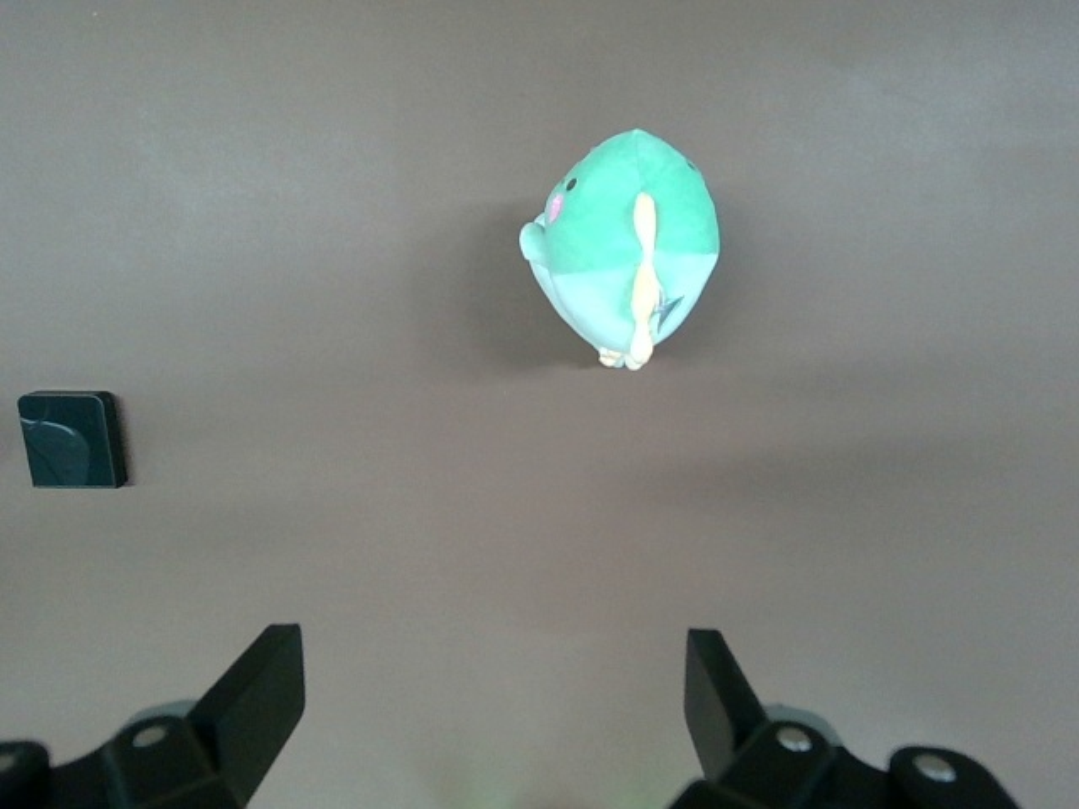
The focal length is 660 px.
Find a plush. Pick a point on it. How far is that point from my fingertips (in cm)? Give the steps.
Where the fingertips would meet: at (500, 644), depth ≈ 16.4 cm
Plush: at (619, 248), depth ≈ 35.5 cm
Ahead = object depth − fingertip depth = 35.5 − 16.4 = 19.1 cm
Right of the fingertips ≈ 5.2 cm
Down from the fingertips ≈ -14.6 cm
Total distance = √(ahead² + right² + down²) = √(19.1² + 5.2² + (-14.6)²) = 24.6 cm
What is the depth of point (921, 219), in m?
0.53
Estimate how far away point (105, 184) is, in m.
0.51
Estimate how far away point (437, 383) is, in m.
0.55
